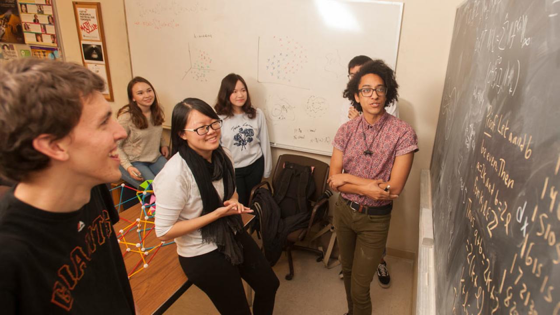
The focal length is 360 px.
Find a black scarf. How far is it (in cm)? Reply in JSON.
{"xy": [214, 201], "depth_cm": 146.8}
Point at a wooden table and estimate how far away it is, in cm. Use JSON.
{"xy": [158, 270], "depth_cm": 152.4}
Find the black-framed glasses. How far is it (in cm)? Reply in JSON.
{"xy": [206, 127], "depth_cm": 142.4}
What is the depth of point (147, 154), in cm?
255.7
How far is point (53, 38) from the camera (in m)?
3.057
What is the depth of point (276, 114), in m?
2.617
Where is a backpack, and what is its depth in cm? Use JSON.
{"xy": [294, 189], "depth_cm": 245.1}
